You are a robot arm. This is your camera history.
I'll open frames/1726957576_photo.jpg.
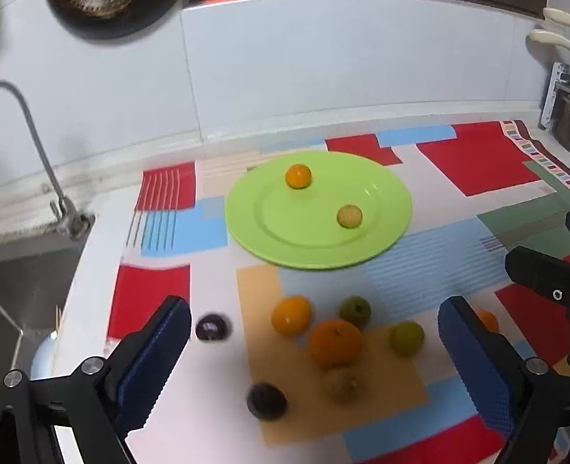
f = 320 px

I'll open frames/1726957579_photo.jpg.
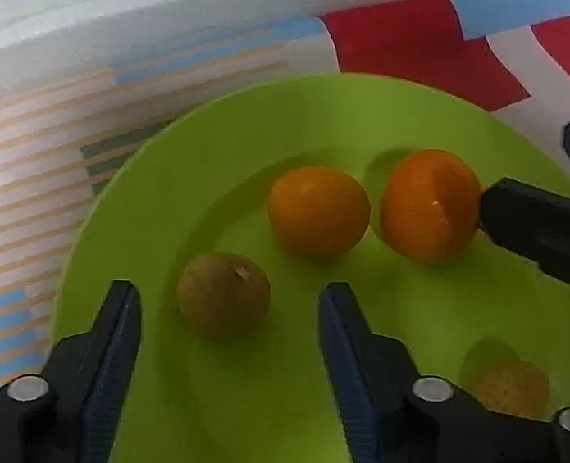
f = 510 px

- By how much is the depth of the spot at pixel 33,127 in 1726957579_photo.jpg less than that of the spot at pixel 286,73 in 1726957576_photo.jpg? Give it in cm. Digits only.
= 24.3
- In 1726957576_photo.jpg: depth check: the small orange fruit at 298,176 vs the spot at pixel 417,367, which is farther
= small orange fruit at 298,176
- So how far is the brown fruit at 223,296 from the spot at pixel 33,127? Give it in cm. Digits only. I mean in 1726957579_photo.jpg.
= 11.0
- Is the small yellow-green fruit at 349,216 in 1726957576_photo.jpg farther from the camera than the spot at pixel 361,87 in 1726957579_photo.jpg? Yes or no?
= yes
